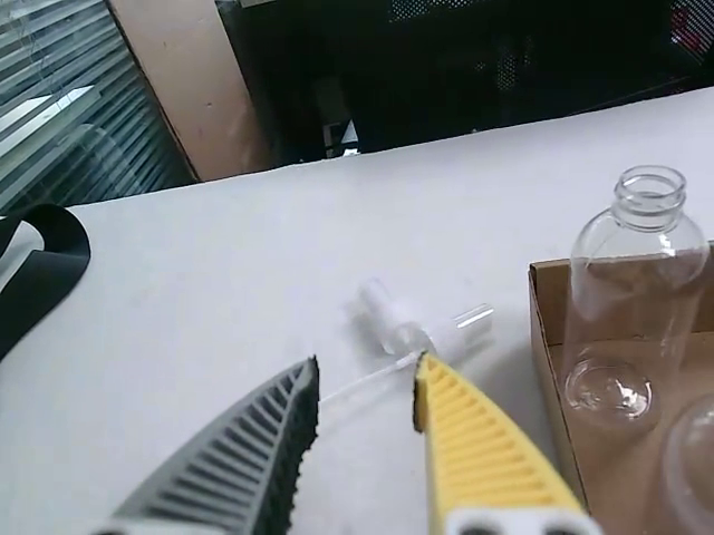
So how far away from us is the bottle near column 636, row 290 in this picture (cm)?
Somewhere near 16.8 cm.
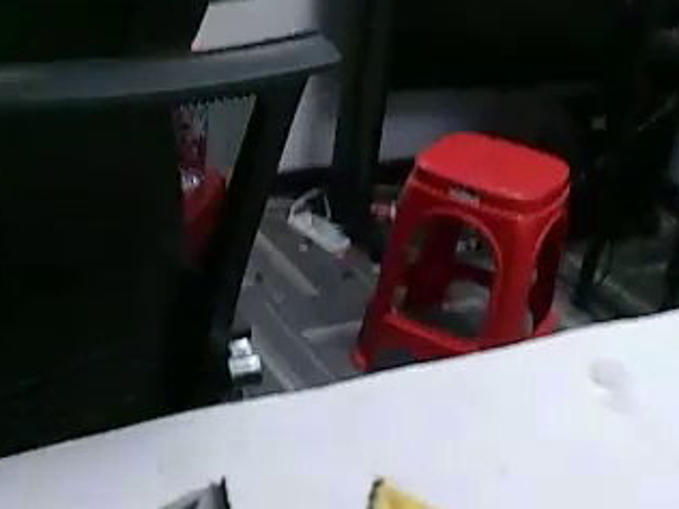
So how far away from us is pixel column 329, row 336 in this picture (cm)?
Somewhere near 201.9 cm.
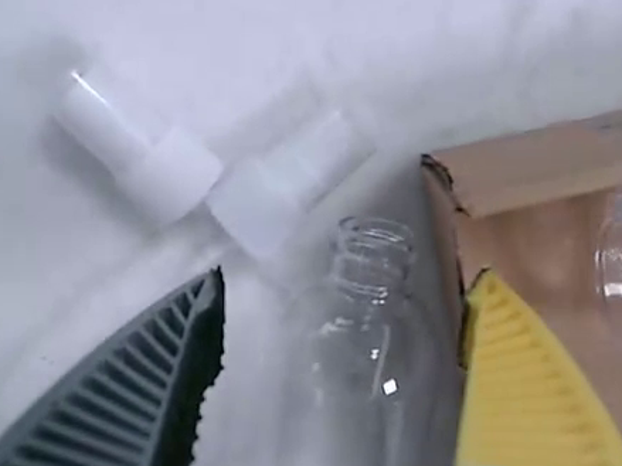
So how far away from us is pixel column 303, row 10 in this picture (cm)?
Somewhere near 16.7 cm.
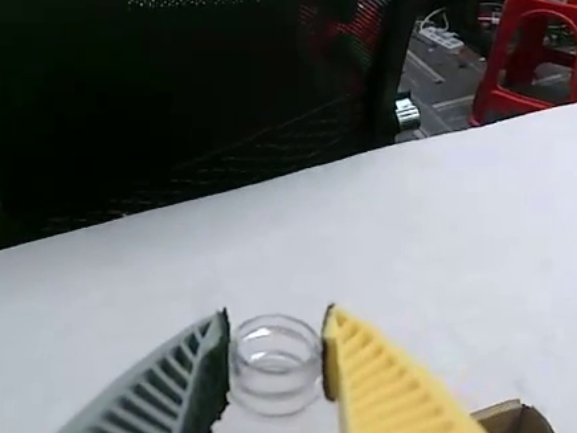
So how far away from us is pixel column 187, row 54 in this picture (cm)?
Somewhere near 51.3 cm.
